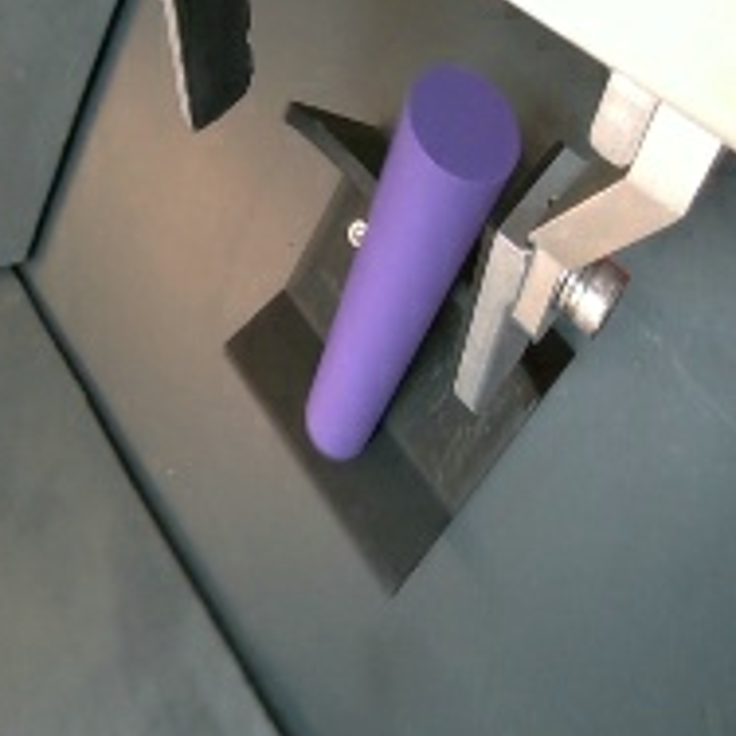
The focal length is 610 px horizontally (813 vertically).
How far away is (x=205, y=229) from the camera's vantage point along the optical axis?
0.34m

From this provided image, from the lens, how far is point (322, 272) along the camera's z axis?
11.93 inches

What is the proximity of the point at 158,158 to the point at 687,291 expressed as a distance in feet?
0.91

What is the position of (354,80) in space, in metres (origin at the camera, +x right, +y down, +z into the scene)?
(-0.007, -0.104, 0.291)

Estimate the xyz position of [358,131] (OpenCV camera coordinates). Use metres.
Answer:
(-0.004, -0.077, 0.262)

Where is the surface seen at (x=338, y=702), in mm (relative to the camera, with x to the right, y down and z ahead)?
(-17, 137, 338)

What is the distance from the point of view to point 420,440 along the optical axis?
291 mm

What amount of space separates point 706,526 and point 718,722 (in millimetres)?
59

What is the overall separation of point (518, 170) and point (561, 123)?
0.85 inches

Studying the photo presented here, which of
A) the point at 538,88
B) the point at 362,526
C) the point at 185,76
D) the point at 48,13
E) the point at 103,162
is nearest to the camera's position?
the point at 185,76

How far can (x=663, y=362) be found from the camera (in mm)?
251

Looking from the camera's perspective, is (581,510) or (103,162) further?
(103,162)

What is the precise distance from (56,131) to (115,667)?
25.1 centimetres

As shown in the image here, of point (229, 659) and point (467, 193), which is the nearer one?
point (467, 193)

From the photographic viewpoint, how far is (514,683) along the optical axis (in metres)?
0.29

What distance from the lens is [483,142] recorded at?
16.5 centimetres

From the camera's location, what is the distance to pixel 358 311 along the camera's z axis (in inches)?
8.41

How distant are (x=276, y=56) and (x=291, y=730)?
0.28m

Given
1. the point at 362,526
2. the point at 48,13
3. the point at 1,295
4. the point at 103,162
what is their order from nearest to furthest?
1. the point at 362,526
2. the point at 48,13
3. the point at 103,162
4. the point at 1,295

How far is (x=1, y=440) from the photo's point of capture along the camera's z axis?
0.38 m

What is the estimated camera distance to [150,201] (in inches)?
14.04

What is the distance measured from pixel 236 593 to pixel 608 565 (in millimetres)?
204

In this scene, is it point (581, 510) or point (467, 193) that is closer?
point (467, 193)
